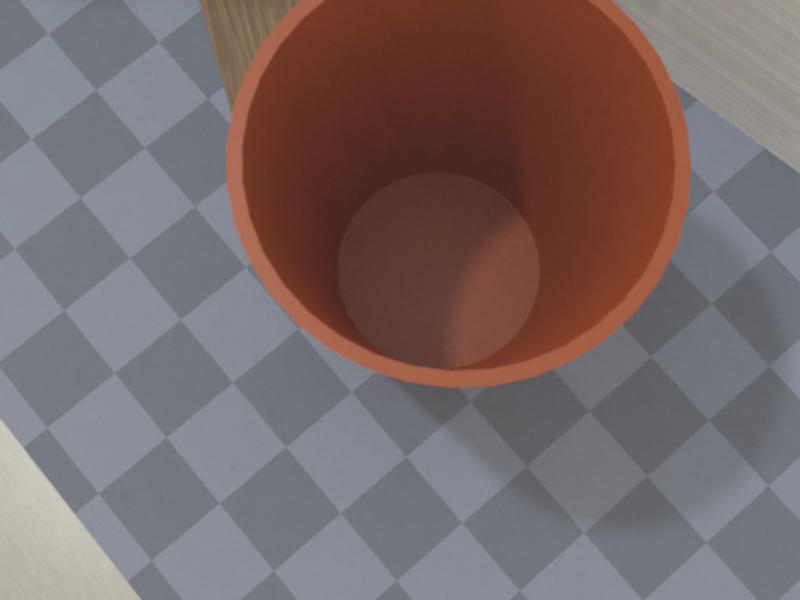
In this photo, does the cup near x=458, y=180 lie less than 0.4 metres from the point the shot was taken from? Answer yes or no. yes
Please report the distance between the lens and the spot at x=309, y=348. Somewhere near 0.292 metres.
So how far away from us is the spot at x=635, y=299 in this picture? 0.196 metres from the camera.
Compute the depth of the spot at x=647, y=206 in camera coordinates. Close to 0.213 metres.
